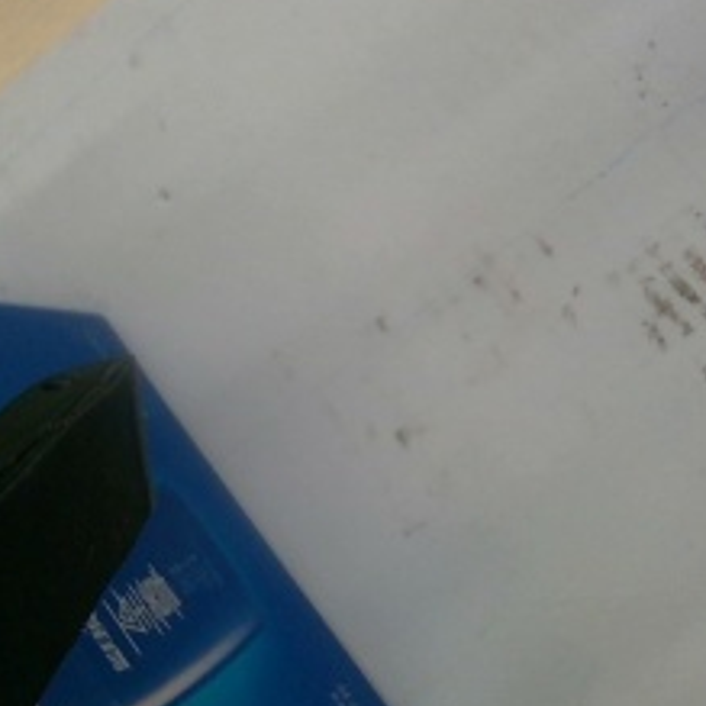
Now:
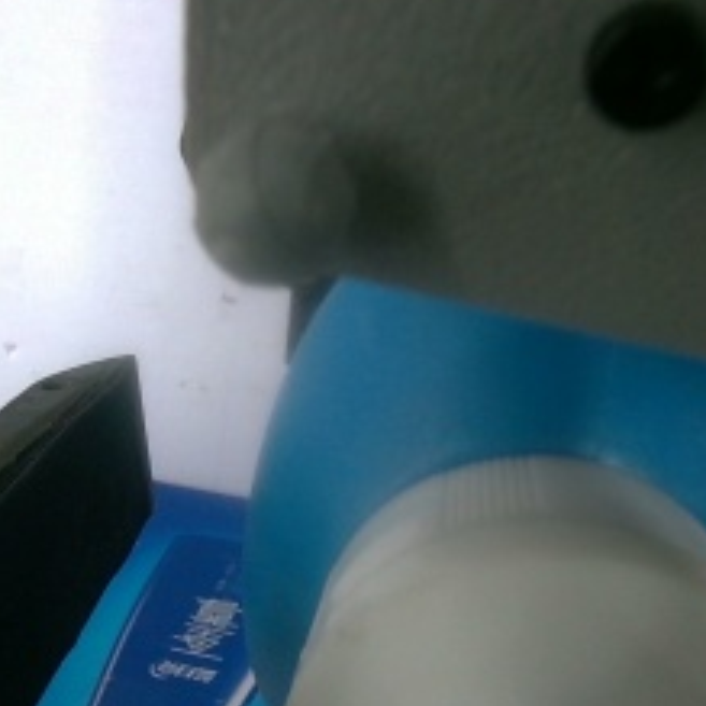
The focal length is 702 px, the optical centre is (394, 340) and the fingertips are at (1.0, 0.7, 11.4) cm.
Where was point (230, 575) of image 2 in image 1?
[193, 562]
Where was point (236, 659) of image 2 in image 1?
[180, 648]
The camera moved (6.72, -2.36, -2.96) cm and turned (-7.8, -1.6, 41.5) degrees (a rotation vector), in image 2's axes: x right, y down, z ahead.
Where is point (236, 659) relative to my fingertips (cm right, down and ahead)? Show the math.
Same point in image 1: (180, 648)
Lens distortion: small
Without the rotation = (180, 648) rotated by (7.8, 1.6, -41.5) degrees = (421, 599)
Shift in x = 421 - 236 = 185 px
Pixels from centre = 421 - 394 = 27 px
Depth = (focal length * move right - pixels from centre * move ahead) / shift = (702 * 6.72 - 27 * (-2.96)) / 185 = (4717.44 - (-79.92)) / 185 = 4797.36 / 185 = 25.9 cm
Right of the camera = (x - centre x) * depth / focal length = (236 - 394) * 25.9 / 702 = -5.8 cm
Down from the camera = (y - centre y) * depth / focal length = (659 - 340) * 25.9 / 702 = 11.8 cm
From the fingertips = (right, down, depth) - fingertips = (-5.8, 11.8, 25.9) - (1.0, 0.7, 11.4) = (-6.8, 11.1, 14.5) cm
If I closed now, would that point be between the fingertips? no
